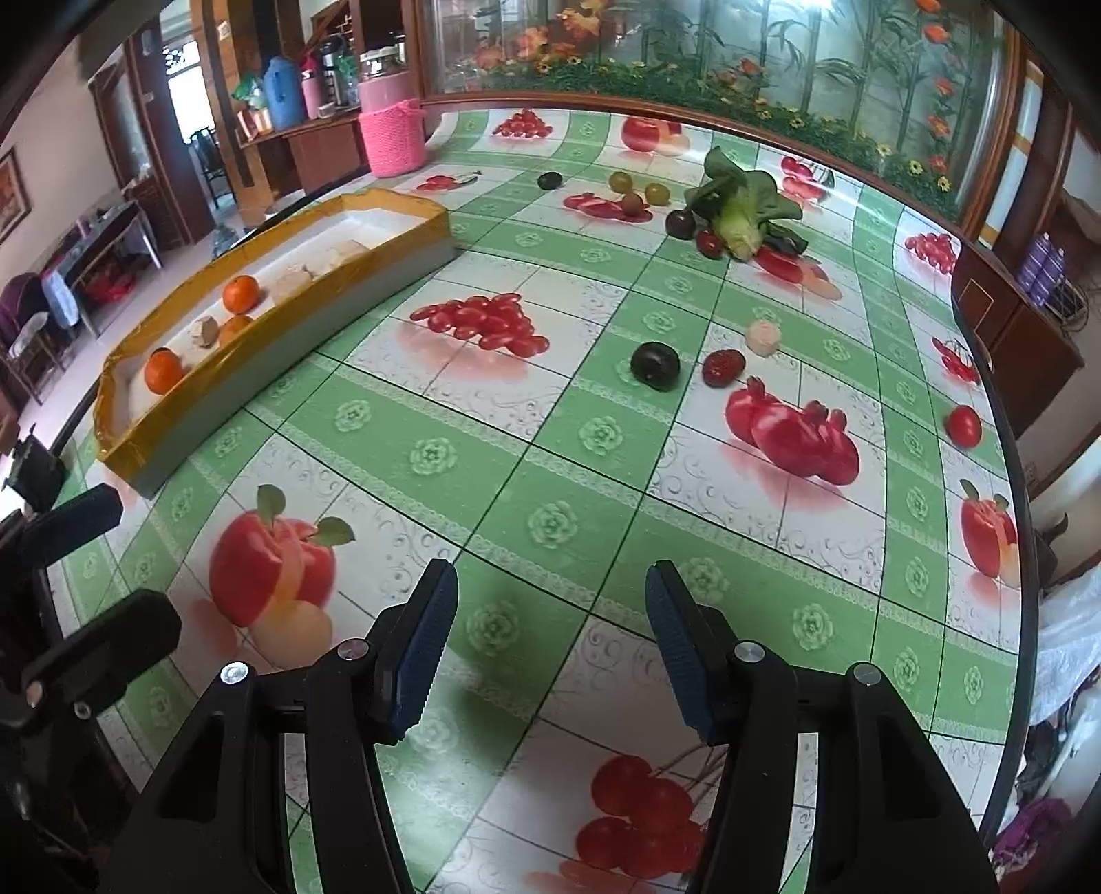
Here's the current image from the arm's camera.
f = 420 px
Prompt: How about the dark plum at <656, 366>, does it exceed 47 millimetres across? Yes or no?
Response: No

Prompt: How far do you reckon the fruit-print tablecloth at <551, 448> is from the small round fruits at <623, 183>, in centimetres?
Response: 32.9 centimetres

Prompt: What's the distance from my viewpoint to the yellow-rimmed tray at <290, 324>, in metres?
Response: 0.210 metres

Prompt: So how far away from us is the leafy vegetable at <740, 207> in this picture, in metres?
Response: 0.285 metres

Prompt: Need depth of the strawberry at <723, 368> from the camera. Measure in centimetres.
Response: 21.3 centimetres

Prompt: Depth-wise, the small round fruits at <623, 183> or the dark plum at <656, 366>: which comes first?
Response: The dark plum

